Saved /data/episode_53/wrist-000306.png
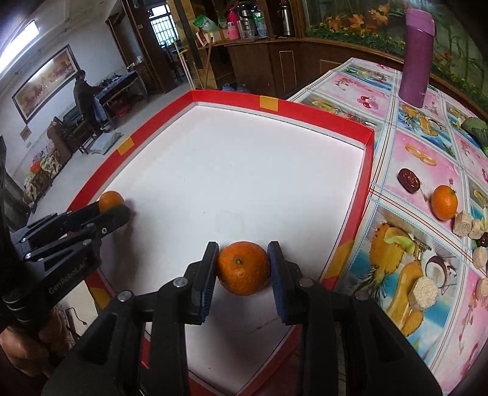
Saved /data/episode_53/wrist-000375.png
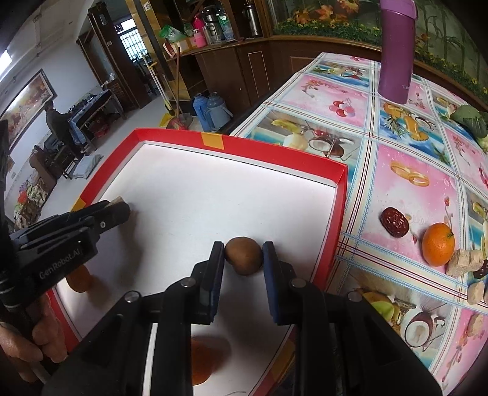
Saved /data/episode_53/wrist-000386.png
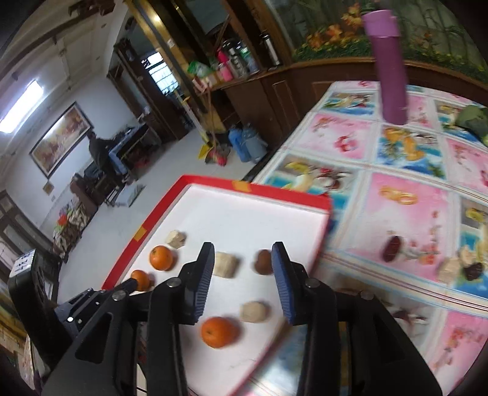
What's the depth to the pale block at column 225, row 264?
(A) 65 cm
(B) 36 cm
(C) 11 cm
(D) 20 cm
D
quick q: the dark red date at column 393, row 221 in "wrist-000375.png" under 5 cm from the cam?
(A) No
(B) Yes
A
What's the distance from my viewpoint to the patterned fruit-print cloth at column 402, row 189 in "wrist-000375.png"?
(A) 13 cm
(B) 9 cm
A
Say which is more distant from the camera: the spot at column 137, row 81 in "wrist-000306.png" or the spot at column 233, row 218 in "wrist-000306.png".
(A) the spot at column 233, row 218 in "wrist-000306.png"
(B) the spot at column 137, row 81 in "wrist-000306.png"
B
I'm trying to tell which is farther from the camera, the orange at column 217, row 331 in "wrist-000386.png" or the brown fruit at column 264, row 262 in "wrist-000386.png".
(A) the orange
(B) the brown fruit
B
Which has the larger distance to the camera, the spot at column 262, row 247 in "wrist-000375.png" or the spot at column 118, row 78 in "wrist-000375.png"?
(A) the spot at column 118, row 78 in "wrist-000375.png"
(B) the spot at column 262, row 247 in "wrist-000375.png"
A
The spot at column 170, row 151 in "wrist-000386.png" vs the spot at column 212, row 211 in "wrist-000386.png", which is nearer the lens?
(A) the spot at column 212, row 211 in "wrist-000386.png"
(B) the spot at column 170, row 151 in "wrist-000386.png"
A
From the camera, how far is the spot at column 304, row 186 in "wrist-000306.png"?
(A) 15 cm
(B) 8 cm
A
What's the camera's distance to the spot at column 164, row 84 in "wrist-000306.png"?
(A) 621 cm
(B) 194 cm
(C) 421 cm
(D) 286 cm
D
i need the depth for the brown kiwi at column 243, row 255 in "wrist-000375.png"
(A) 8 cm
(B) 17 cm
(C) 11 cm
C
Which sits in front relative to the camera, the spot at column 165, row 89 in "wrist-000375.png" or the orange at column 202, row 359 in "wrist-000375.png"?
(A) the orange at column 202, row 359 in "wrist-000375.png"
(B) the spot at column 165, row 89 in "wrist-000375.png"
A
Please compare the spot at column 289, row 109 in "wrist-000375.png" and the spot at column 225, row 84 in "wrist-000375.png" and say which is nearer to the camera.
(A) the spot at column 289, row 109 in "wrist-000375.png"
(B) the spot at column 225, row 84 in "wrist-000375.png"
A
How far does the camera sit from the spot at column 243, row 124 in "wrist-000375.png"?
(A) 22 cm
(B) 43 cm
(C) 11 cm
A
